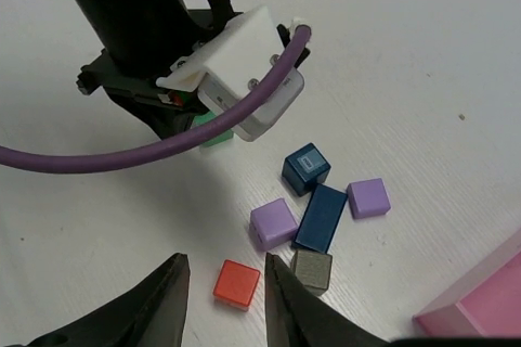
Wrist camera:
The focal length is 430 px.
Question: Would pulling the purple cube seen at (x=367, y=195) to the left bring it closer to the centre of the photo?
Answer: yes

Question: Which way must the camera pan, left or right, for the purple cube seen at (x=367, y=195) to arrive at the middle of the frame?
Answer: right

